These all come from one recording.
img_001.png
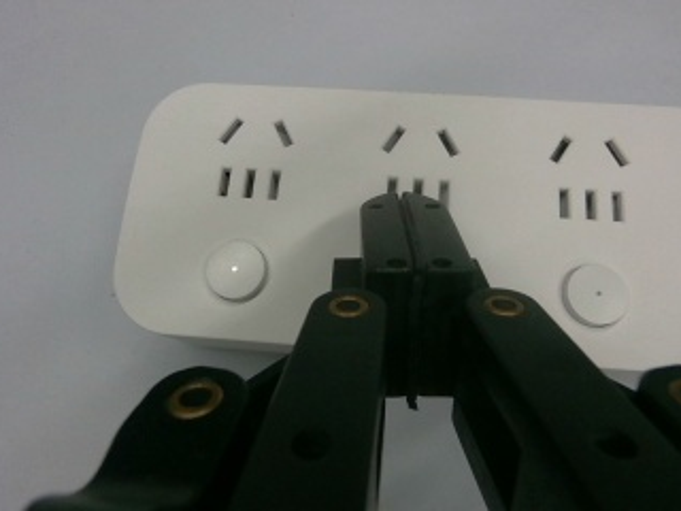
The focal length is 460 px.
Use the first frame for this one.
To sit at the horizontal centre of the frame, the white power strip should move left.
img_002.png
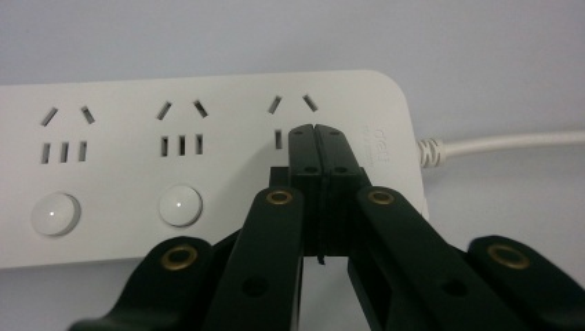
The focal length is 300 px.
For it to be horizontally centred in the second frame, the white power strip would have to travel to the right.
